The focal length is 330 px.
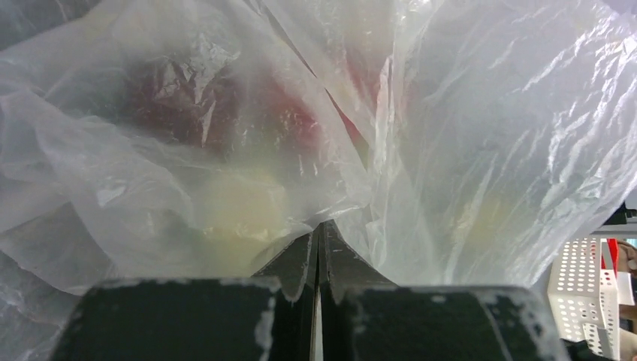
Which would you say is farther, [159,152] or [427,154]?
[427,154]

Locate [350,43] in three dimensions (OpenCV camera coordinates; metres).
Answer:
(0.017, -0.087, 0.205)

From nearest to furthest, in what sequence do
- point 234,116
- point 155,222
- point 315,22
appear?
1. point 155,222
2. point 234,116
3. point 315,22

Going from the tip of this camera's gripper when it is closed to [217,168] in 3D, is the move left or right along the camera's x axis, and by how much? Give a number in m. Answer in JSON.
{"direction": "left", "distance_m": 0.053}

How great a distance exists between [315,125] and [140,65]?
9.1 centimetres

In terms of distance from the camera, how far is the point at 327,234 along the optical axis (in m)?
0.117

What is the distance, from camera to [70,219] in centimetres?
14.0

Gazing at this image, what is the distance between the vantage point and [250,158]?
175 millimetres

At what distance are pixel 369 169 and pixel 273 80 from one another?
0.075 metres

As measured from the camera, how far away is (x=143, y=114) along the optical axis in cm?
15.4

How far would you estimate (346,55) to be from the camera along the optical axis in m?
0.203

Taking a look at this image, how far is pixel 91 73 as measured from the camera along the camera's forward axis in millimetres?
142

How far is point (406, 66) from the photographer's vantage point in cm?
21.6

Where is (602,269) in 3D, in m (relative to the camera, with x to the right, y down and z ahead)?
(0.694, 0.218, 0.802)

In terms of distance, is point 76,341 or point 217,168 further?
point 217,168

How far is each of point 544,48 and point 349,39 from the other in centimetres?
15.5

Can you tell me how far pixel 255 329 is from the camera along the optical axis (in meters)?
0.031

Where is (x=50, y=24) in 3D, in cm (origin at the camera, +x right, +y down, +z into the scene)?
(-11.5, -6.6, 13.6)

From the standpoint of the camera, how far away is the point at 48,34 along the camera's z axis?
0.135m

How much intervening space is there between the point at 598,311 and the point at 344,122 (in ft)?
2.261

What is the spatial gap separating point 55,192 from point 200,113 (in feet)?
0.233

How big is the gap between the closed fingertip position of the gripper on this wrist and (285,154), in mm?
50

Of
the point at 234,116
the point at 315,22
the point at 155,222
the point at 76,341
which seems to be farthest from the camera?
the point at 315,22

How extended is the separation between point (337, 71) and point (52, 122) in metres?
0.145

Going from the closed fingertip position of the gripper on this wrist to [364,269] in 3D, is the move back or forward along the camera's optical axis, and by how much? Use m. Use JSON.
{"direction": "back", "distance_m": 0.064}

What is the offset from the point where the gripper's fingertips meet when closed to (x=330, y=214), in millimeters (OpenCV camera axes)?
(6, -1, 25)

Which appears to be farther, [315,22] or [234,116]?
[315,22]
